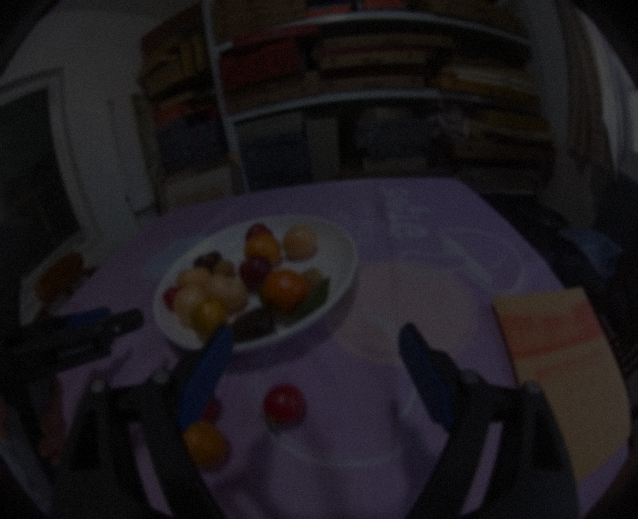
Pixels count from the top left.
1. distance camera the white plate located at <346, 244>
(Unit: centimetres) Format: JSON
{"estimate_cm": 29.5}
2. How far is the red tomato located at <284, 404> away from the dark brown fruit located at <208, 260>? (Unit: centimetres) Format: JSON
{"estimate_cm": 22.4}
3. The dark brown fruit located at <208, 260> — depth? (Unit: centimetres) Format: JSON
{"estimate_cm": 30.6}
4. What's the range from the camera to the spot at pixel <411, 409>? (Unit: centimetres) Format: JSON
{"estimate_cm": 15.0}
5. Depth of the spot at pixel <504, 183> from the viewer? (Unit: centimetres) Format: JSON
{"estimate_cm": 98.2}
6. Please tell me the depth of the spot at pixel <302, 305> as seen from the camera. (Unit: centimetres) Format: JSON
{"estimate_cm": 22.0}
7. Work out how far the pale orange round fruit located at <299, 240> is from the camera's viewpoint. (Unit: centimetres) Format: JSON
{"estimate_cm": 31.0}
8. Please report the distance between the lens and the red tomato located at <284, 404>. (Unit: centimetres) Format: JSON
{"estimate_cm": 14.9}
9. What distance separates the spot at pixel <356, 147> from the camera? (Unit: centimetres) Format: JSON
{"estimate_cm": 117.9}
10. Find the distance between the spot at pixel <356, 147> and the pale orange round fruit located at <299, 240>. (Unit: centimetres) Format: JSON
{"estimate_cm": 107.3}
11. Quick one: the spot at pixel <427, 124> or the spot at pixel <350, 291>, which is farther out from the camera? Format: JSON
{"estimate": "spot at pixel <427, 124>"}
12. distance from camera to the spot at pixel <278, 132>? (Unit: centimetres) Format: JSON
{"estimate_cm": 121.3}
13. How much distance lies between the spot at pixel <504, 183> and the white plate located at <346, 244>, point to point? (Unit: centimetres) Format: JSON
{"estimate_cm": 128.2}
